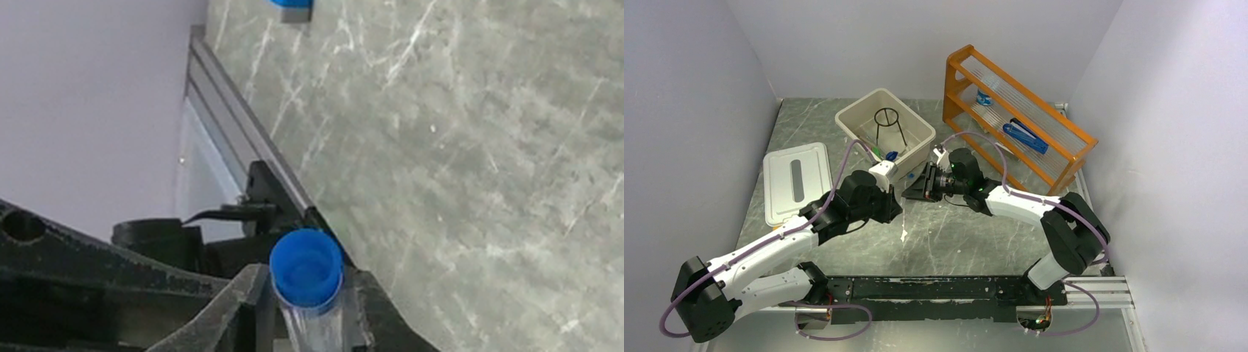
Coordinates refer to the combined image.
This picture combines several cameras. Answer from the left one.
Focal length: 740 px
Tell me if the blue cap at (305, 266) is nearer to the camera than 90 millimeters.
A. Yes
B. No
B. No
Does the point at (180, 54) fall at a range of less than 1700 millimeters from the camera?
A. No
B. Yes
B. Yes
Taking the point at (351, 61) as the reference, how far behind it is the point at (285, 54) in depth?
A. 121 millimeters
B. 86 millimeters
B. 86 millimeters
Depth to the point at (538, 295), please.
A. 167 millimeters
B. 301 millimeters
B. 301 millimeters
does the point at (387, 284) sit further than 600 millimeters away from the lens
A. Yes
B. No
B. No
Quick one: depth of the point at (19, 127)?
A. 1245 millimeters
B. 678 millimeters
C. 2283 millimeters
B. 678 millimeters
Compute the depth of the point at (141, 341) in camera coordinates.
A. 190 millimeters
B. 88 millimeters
A. 190 millimeters
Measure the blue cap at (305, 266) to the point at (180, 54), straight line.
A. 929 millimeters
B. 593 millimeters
B. 593 millimeters
